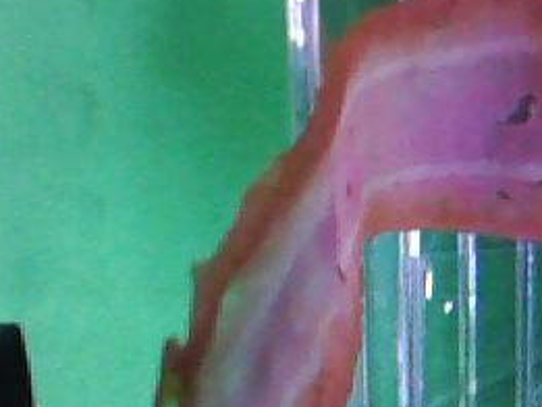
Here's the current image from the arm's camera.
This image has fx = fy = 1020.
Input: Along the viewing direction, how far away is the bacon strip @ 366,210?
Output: 0.186 metres from the camera.
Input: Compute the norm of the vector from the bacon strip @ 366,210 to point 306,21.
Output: I get 0.037 metres.
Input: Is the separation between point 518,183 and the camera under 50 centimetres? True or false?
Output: True
